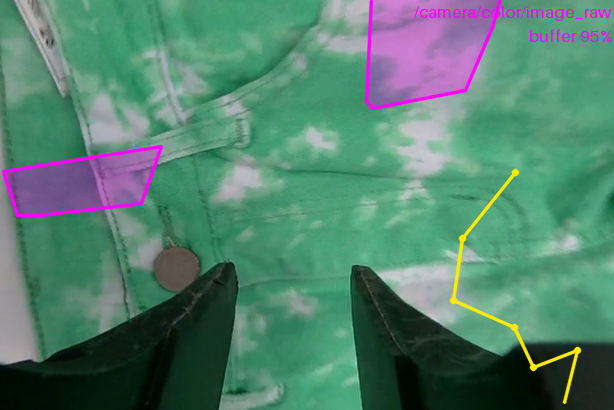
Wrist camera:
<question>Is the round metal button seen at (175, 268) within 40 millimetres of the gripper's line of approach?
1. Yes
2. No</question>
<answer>2. No</answer>
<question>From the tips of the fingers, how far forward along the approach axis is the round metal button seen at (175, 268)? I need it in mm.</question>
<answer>20 millimetres</answer>
